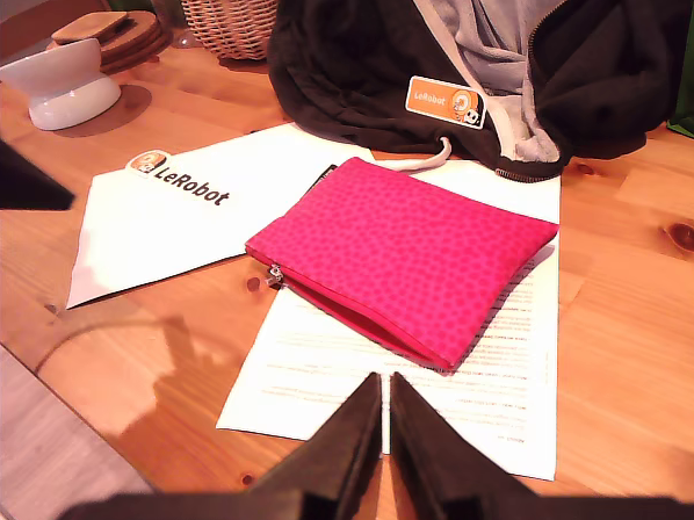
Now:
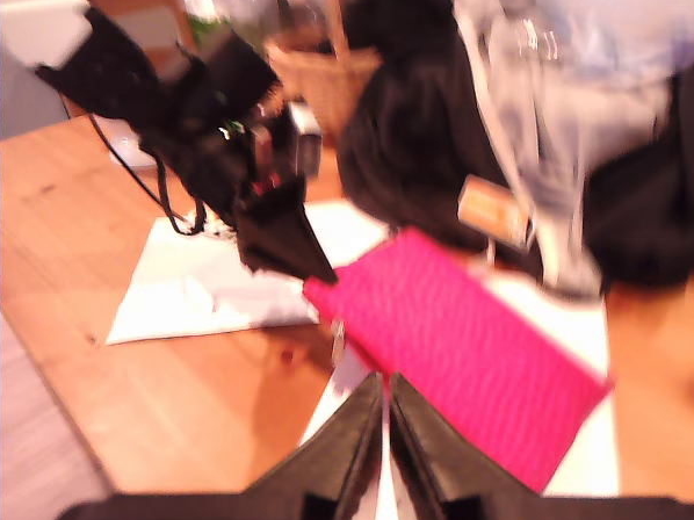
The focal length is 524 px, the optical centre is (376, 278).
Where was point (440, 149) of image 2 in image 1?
[375, 42]
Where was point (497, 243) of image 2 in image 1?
[450, 132]
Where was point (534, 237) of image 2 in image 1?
[486, 114]
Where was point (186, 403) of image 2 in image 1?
[159, 349]
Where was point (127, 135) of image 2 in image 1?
[45, 95]
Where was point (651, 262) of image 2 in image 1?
[606, 114]
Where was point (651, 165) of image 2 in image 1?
[594, 11]
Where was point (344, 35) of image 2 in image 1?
out of view
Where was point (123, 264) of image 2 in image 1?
[69, 228]
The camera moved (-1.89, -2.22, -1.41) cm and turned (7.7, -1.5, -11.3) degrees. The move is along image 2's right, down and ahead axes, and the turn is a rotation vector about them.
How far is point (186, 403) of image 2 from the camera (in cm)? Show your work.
In image 1: (159, 349)
Lens distortion: small
Corrected for the turn = (159, 349) rotated by (-7.7, 1.5, 11.3) degrees = (154, 377)
Shift in x = 154 - 186 = -32 px
Pixels from centre = 154 - 376 = -222 px
Depth = (focal length * move right - pixels from centre * move ahead) / shift = (524 * (-1.89) - (-222) * (-1.41)) / (-32) = (-990.36 - 313.02) / (-32) = -1303.38 / (-32) = 40.7 cm
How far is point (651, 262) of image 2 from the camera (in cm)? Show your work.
In image 1: (606, 114)
Lens distortion: small
Corrected for the turn = (606, 114) rotated by (-7.7, 1.5, 11.3) degrees = (637, 235)
Shift in y = 235 - 262 = -27 px
Pixels from centre = 235 - 278 = -43 px
Depth = (focal length * move down - pixels from centre * move ahead) / shift = (524 * (-2.22) - (-43) * (-1.41)) / (-27) = (-1163.28 - 60.63) / (-27) = -1223.91 / (-27) = 45.3 cm
